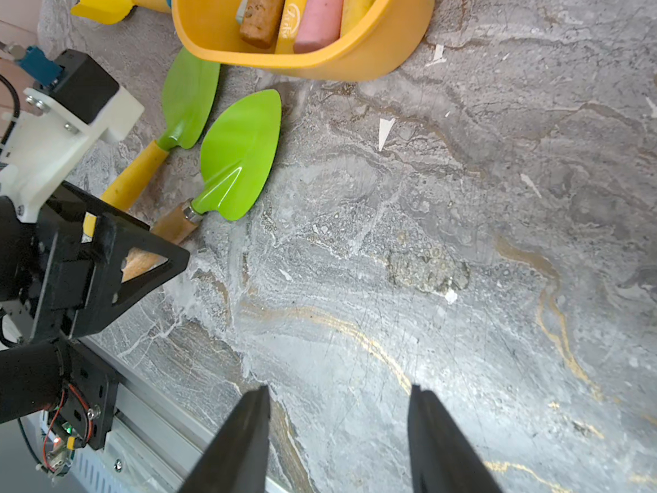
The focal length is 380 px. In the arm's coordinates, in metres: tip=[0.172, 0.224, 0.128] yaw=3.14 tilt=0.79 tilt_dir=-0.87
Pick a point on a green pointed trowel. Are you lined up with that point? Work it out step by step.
Green pointed trowel: pixel (241, 153)
Spot straight below the gripper: (471, 323)
Gap right in the picture ~ -0.155 m
Gap up in the picture ~ 0.097 m
Picture right, in the arm's axes = (cos(yaw), sin(yaw)) = (cos(3.14), sin(3.14)) = (-1.000, 0.002)
Picture up, in the arm's axes = (-sin(yaw), cos(yaw)) = (-0.002, -1.000)
Move = gap right * picture right + gap up * picture up = -0.155 * (-1.000, 0.002) + 0.097 * (-0.002, -1.000) = (0.155, -0.097) m
New position = tip + move = (0.172, 0.224) + (0.155, -0.097) = (0.327, 0.127) m
Distance to move = sqrt(0.155**2 + (-0.097)**2) = 0.183 m
Lined up (within 0.02 m)? 0.183 >= 0.02, so no
